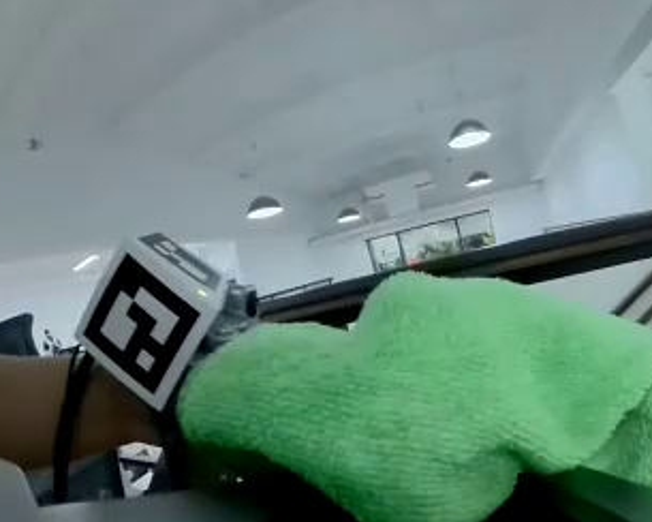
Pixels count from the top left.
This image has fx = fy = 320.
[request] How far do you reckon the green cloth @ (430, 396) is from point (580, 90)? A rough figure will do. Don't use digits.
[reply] Three thousand four hundred seventy-three millimetres
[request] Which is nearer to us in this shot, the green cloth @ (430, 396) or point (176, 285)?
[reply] The green cloth @ (430, 396)
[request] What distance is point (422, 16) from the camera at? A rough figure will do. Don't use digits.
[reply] Two thousand nine hundred one millimetres
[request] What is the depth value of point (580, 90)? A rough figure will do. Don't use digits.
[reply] Two thousand one hundred eighty-eight millimetres
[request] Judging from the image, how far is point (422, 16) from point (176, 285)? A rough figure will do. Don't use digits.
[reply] Three thousand eight hundred fifty-one millimetres
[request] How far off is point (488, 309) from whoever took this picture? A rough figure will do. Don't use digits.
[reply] Seventy-seven millimetres
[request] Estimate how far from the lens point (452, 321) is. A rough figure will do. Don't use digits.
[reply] Seventy-six millimetres
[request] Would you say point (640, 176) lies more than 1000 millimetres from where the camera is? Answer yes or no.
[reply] Yes
